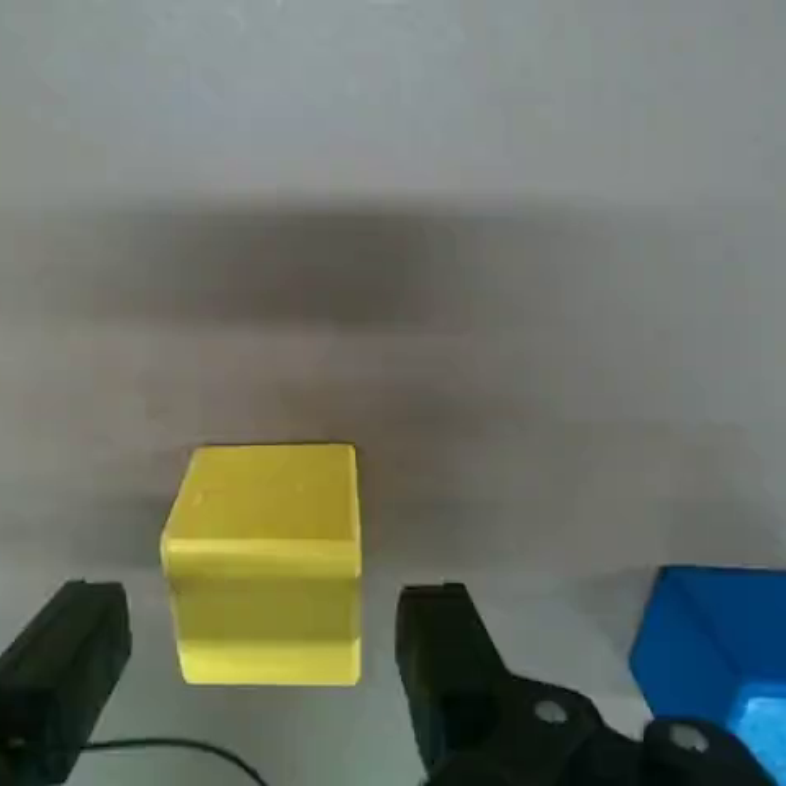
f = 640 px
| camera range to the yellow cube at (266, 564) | 0.15 m |
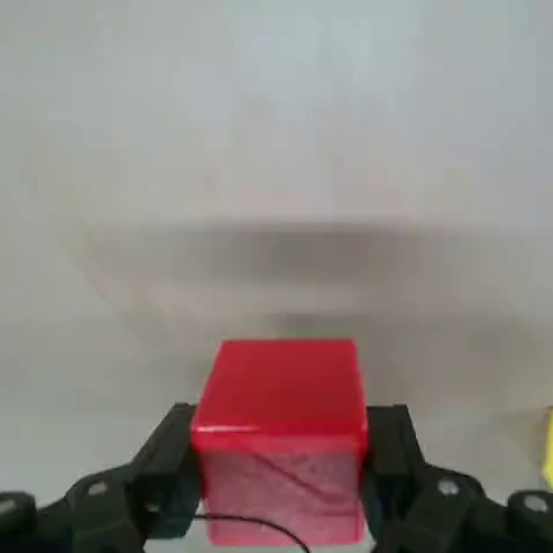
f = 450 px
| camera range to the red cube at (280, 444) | 0.11 m |
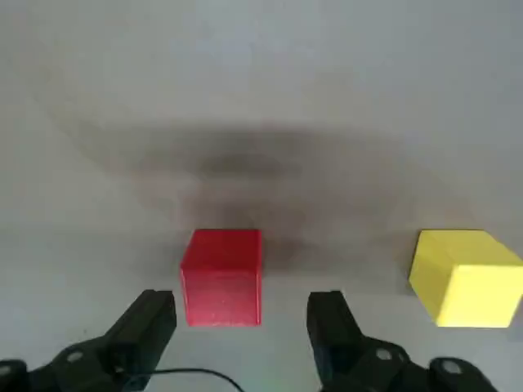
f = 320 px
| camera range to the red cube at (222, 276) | 0.18 m |
